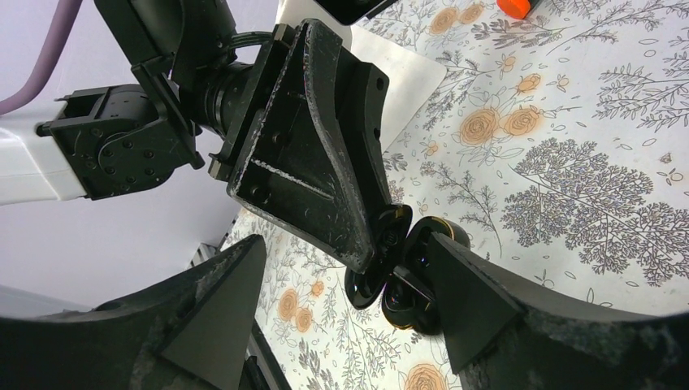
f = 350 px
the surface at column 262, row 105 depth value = 18.8 cm.
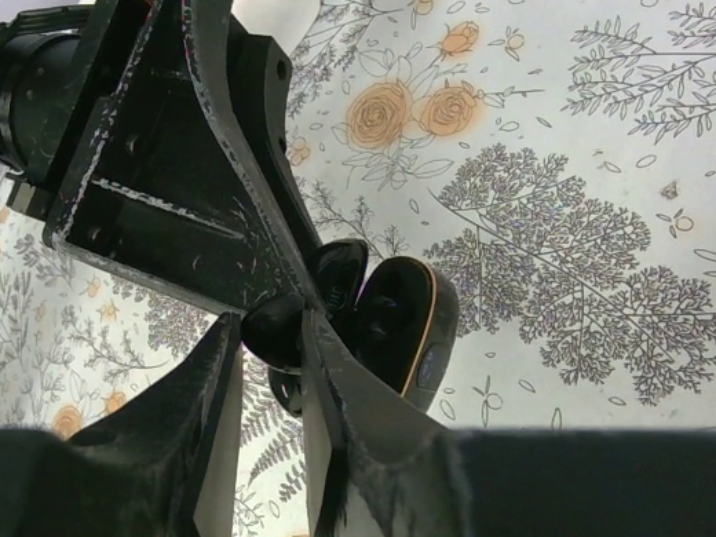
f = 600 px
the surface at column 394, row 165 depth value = 31.4 cm.
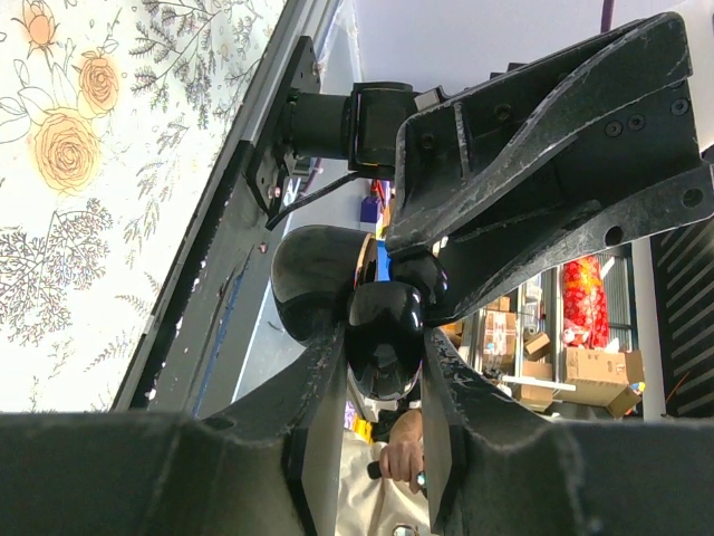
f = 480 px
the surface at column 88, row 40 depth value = 24.4 cm.
